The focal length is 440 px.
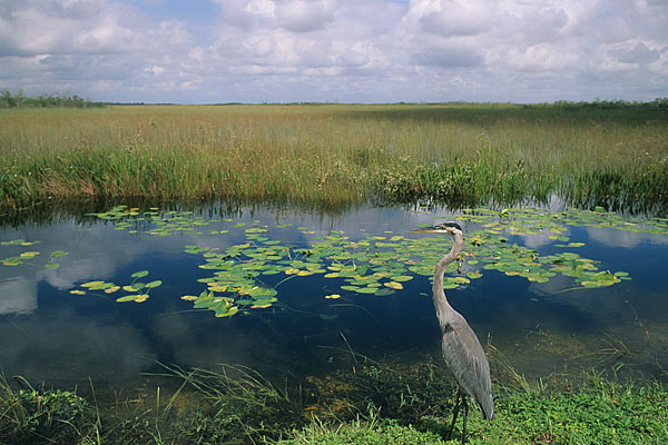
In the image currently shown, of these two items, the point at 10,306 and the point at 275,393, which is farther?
the point at 10,306

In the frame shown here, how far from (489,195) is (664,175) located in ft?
11.8

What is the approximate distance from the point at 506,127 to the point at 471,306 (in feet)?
45.0

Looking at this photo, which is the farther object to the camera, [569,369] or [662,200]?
[662,200]

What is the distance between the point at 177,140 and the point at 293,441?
10.3m

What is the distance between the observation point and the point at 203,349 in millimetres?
3771

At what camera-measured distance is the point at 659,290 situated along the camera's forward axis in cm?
488

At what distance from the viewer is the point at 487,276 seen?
524 cm

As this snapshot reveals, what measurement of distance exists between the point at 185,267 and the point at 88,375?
7.39ft

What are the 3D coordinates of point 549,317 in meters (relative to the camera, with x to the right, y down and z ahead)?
(2.09, 0.92, 4.25)

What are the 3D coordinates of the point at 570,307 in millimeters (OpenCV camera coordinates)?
(2412, 868, 4473)

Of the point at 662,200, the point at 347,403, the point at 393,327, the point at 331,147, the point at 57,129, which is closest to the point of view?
the point at 347,403

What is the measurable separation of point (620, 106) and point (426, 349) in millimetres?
39017

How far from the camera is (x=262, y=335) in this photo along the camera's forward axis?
396 centimetres

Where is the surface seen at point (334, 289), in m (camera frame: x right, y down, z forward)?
(0.01, 0.75, 4.89)

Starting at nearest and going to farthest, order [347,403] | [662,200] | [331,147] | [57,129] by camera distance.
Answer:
[347,403] → [662,200] → [331,147] → [57,129]

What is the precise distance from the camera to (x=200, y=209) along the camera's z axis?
8.55 meters

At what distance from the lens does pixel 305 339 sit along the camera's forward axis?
12.8 feet

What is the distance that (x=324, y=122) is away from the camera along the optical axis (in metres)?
19.0

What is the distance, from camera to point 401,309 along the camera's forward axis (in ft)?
14.6

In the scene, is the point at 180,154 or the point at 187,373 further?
the point at 180,154

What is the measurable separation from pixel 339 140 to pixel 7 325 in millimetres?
9611

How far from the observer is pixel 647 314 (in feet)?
14.1
